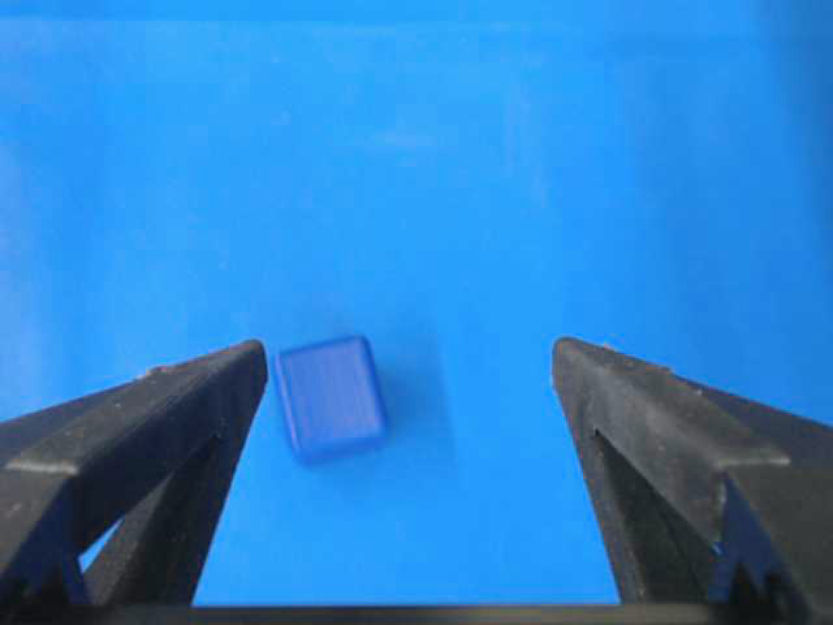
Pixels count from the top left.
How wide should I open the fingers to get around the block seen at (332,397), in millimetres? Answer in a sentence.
The real-world width of the block seen at (332,397) is close to 38 millimetres.
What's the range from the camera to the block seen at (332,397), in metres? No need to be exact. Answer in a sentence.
The block seen at (332,397) appears at a camera distance of 0.32 metres.
